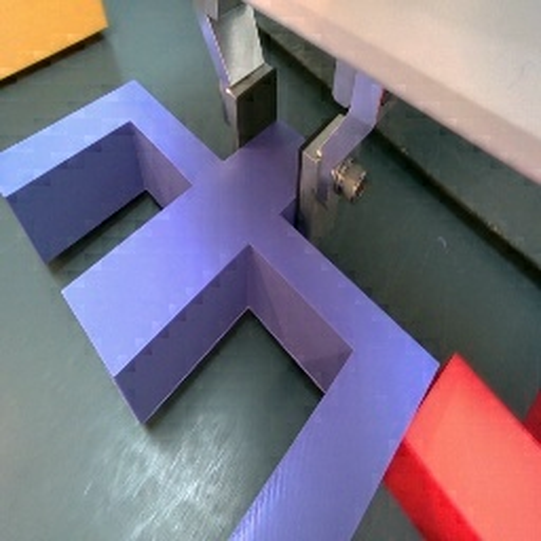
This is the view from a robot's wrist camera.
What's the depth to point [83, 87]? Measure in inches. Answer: 8.1 in
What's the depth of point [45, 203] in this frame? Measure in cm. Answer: 13.7 cm
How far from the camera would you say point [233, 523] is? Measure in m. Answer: 0.111 m
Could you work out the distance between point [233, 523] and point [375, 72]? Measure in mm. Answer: 110 mm
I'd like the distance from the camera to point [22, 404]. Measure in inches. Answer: 4.9 in
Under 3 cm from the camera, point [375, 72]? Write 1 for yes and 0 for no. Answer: 0
